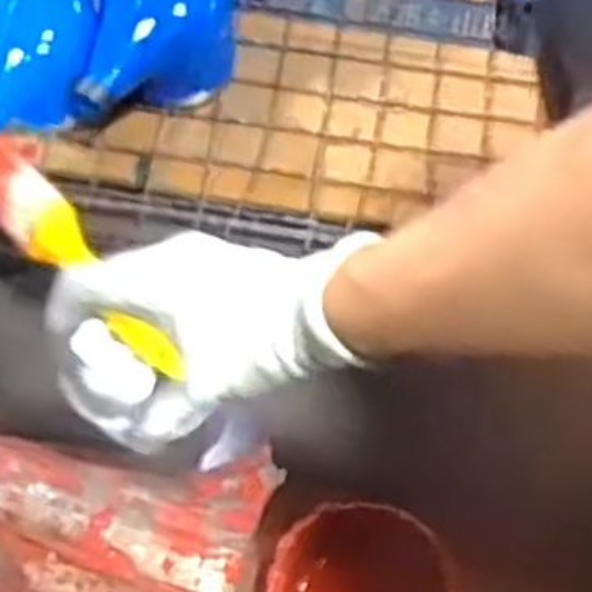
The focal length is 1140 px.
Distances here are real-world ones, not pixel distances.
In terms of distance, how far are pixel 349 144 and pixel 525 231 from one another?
0.368 m

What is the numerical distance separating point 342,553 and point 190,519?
162 mm

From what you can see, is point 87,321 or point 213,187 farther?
point 213,187

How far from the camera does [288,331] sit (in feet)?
1.662

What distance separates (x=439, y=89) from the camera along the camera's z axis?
0.764m

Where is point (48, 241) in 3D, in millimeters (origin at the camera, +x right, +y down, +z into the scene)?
(-124, -27, 583)

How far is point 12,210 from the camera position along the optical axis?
0.603 metres

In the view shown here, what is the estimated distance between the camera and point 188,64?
74.2cm

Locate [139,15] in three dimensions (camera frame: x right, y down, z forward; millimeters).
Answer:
(-96, -173, 720)

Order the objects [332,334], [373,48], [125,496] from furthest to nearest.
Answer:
[373,48] > [125,496] > [332,334]

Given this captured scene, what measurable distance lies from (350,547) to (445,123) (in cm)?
28.2

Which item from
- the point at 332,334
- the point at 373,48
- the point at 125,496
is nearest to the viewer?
the point at 332,334

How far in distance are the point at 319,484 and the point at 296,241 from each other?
180mm

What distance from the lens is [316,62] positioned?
0.782 meters

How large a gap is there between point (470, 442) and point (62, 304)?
355 millimetres

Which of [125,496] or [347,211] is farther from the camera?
[347,211]

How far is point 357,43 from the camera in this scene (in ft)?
2.585

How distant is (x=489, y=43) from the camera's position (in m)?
0.785

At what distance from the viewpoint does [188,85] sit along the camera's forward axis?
0.752 m

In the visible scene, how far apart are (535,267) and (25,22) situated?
441 millimetres

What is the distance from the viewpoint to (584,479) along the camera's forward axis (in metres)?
0.793

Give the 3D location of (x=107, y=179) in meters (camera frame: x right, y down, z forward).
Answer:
(-0.120, -0.074, 0.739)

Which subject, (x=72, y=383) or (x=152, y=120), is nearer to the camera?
(x=72, y=383)
